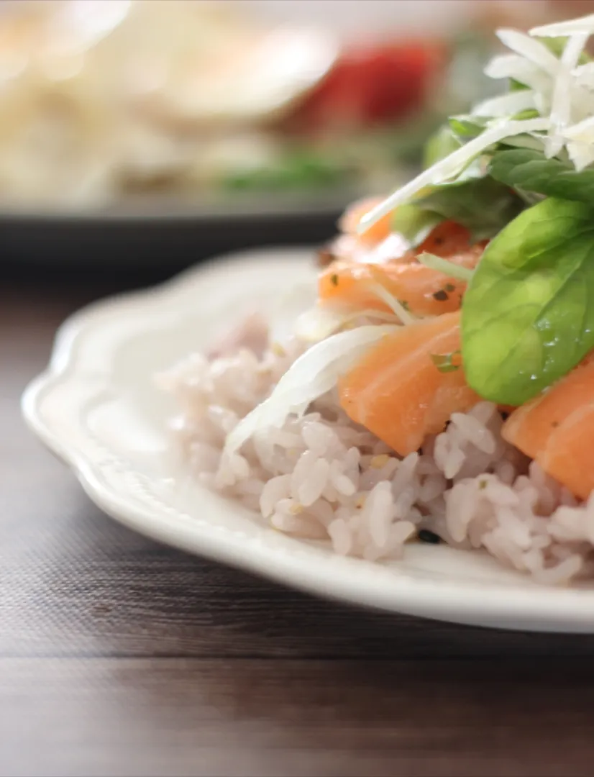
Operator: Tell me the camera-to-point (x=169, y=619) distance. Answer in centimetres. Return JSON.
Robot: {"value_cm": 26.5}
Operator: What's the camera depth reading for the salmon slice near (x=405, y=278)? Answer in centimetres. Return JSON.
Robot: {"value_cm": 28.8}
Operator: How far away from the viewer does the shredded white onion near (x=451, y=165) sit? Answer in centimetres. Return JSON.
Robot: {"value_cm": 28.6}
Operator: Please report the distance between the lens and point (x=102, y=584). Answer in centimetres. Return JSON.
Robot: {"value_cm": 27.8}
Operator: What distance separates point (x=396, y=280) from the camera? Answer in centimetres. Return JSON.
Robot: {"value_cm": 28.8}
